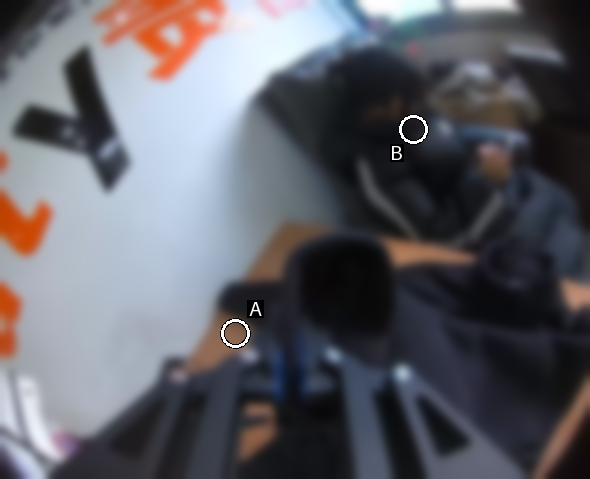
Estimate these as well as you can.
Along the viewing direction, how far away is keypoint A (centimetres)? In camera coordinates, keypoint A has a depth of 61.7 centimetres.
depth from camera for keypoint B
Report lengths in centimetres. From where the picture was taken, keypoint B is about 44.8 centimetres away.
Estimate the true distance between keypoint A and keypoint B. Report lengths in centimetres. Straight-line distance, keypoint A to keypoint B: 73.2 centimetres.
